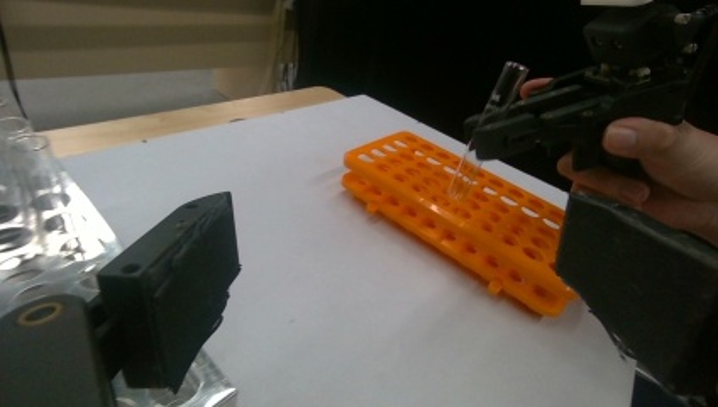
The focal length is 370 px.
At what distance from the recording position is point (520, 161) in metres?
1.114

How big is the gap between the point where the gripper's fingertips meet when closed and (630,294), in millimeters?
61

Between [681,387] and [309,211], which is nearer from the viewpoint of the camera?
[681,387]

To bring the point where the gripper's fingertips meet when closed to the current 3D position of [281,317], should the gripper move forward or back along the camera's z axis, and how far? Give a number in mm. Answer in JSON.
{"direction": "forward", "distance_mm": 151}

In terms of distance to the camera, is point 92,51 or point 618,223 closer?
point 618,223

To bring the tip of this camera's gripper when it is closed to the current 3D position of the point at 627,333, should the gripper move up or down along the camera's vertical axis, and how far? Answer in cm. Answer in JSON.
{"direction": "down", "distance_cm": 2.5}

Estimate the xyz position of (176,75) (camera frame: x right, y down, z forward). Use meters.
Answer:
(-1.166, -0.823, 2.347)

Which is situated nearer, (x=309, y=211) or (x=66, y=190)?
(x=66, y=190)

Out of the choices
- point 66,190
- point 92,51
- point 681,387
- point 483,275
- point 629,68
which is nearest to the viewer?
point 681,387

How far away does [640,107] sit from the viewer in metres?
0.228

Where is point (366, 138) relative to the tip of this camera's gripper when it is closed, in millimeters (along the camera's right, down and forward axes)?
(2, -96, 421)

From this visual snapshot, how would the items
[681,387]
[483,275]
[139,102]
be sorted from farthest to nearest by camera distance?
[139,102] > [483,275] > [681,387]

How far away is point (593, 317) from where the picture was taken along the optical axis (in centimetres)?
32.9

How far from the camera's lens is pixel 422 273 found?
32.9 cm

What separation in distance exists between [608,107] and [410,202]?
16.9 centimetres

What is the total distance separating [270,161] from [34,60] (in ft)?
4.309

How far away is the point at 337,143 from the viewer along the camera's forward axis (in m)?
0.501

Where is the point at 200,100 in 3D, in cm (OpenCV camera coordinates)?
(-90.4, -58.8, 209.7)

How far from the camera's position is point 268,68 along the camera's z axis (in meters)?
1.855

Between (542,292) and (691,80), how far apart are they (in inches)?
6.91

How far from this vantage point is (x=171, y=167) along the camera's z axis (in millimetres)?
380

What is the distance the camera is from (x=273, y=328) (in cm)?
25.4

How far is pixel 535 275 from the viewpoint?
0.293 meters

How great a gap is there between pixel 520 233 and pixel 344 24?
4.361 ft

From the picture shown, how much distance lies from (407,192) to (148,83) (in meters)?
2.332

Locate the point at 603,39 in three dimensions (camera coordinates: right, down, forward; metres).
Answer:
(0.171, -0.114, 0.254)

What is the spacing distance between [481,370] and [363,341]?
0.286 ft
